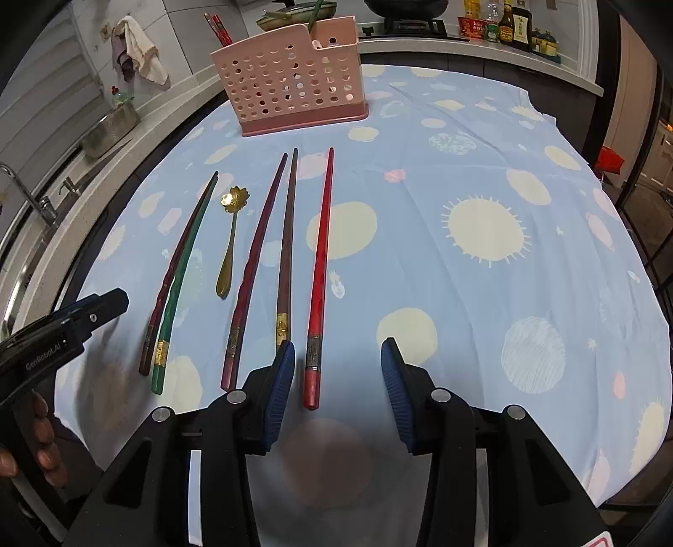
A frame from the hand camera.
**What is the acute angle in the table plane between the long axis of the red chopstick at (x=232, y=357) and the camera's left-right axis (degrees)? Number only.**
81

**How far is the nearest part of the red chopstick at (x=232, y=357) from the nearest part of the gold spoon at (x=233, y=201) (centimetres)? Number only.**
1.0

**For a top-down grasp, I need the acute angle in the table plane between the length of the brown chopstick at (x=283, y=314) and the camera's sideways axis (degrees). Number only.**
89

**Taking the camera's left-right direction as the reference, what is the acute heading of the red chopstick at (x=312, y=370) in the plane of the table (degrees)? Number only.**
86

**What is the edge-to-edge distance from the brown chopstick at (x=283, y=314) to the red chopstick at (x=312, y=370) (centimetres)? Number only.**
1.1

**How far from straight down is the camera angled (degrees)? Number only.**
35

